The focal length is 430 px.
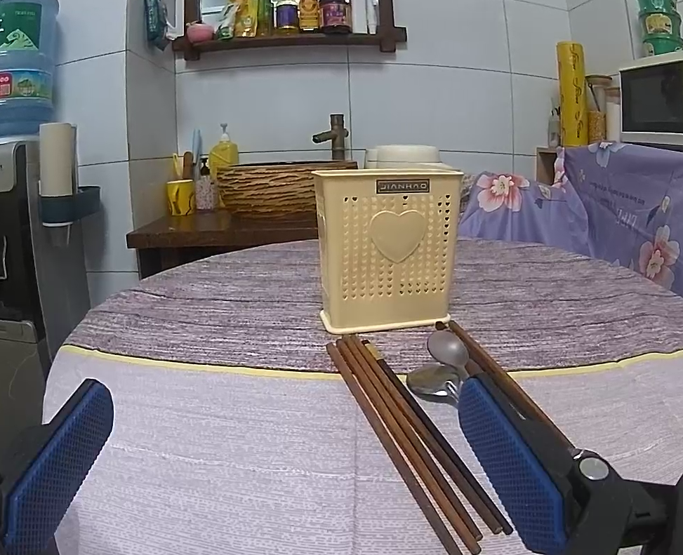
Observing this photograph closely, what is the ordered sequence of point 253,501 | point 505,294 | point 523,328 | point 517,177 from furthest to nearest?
1. point 517,177
2. point 505,294
3. point 523,328
4. point 253,501

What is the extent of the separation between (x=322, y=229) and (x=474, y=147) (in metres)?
1.193

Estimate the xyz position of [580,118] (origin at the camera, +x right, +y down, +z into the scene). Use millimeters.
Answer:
(795, -495, 1179)

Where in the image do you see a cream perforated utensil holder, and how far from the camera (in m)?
(386, 250), 0.406 m

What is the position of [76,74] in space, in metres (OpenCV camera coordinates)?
(-0.690, -0.541, 0.893)

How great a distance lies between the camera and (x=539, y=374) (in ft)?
1.088

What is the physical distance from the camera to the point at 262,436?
10.41 inches

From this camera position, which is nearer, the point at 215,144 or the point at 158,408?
the point at 158,408

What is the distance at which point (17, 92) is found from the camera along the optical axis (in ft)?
2.340

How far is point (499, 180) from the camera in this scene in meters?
1.011

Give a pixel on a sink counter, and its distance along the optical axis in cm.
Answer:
(228, 229), 99.5 cm

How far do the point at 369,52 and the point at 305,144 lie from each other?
0.388 metres

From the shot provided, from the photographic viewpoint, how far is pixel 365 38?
1.226m

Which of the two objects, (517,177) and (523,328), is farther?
(517,177)

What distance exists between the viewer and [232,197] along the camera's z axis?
1051mm

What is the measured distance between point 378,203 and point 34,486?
0.360 metres

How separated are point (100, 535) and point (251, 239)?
2.805 feet

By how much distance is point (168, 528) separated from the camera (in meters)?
0.180

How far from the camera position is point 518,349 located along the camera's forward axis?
37.7cm
